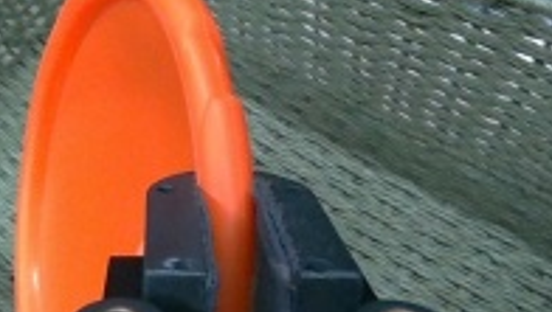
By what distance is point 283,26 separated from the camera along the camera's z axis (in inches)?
13.82

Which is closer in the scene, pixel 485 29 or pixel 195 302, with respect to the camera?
pixel 195 302

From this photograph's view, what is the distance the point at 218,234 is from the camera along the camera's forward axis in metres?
0.090

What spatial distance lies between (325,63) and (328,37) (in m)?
0.020

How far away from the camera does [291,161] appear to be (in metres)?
0.357

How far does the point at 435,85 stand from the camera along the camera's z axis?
32.1 cm

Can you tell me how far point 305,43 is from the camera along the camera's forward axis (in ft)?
1.155

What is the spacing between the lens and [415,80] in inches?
12.76

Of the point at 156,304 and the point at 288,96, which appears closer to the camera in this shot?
the point at 156,304

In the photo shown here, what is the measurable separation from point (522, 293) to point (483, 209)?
46 mm

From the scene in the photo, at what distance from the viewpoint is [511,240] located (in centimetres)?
32.9

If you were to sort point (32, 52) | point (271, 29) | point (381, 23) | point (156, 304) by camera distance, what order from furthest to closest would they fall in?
point (32, 52) > point (271, 29) > point (381, 23) > point (156, 304)

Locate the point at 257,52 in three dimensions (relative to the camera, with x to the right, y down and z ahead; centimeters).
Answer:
(-1.3, -6.4, 38.7)

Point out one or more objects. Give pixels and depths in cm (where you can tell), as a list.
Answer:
- basket (466, 105): 31.8 cm
- orange plate (122, 147)

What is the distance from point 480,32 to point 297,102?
0.401 feet

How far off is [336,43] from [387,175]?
7.7 cm

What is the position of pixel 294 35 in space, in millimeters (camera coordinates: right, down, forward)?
(9, -67, 352)

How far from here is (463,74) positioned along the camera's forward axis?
30.4cm
